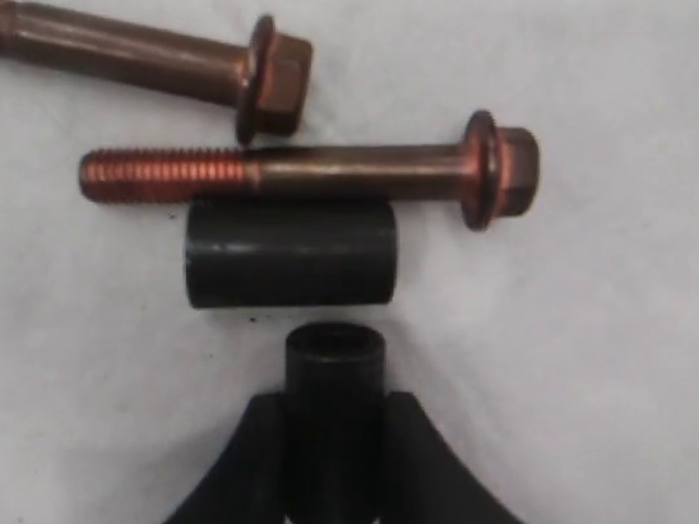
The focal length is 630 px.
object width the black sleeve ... 18 mm
